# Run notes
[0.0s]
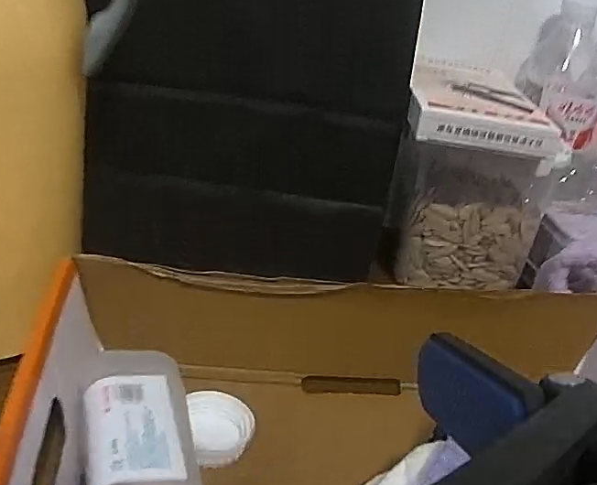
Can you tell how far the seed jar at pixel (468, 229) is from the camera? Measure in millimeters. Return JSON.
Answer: {"answer_mm": 486}
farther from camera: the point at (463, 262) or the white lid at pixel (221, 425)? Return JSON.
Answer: {"answer": "point at (463, 262)"}
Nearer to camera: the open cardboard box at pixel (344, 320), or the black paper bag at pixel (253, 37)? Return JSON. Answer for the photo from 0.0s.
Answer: {"answer": "open cardboard box"}
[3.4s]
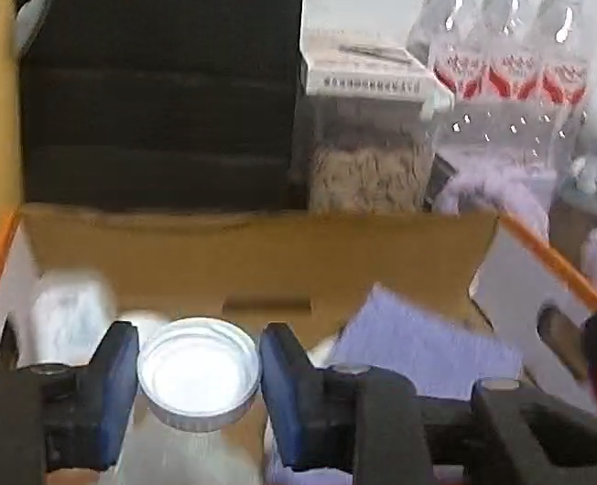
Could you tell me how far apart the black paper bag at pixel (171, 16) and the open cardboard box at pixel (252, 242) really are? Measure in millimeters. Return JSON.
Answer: {"answer_mm": 190}
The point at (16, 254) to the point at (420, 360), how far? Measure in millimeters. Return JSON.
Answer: {"answer_mm": 232}
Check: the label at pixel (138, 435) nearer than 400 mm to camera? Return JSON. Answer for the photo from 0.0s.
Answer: {"answer": true}
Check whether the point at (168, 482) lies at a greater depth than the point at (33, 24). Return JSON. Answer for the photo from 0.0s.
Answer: {"answer": false}
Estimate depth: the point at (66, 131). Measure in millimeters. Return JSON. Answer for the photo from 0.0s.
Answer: {"answer_mm": 339}
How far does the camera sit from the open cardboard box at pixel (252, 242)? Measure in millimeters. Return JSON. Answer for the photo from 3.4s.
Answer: {"answer_mm": 433}
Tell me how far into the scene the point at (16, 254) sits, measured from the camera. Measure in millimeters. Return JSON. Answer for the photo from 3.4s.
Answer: {"answer_mm": 367}
